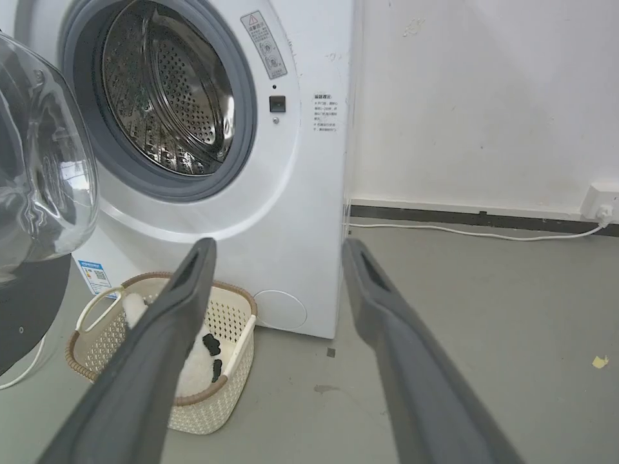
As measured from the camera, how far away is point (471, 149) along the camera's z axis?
92.0 cm

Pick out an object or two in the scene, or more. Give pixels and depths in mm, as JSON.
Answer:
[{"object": "cream basket", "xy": [220, 386], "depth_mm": 436}, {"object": "white washing machine", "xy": [273, 213], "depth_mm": 504}]

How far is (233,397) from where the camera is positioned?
508 mm

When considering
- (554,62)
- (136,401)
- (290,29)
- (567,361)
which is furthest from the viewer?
(554,62)

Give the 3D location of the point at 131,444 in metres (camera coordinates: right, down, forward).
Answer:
(-0.032, 0.038, 0.053)

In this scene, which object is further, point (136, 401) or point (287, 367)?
point (287, 367)

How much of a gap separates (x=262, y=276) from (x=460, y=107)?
686 millimetres

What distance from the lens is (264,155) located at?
1.556 feet

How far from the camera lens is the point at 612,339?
2.267 ft

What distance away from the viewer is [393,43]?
31.70 inches

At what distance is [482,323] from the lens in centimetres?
73.0

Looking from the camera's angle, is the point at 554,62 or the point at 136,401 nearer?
the point at 136,401

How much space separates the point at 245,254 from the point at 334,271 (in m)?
0.160

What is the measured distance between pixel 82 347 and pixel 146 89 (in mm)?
525

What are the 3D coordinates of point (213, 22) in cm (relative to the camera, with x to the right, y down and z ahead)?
(-12.1, -26.6, 38.4)

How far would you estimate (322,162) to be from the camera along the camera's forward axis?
44.4 centimetres

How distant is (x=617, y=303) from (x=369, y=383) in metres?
0.621

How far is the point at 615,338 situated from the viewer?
0.691 metres
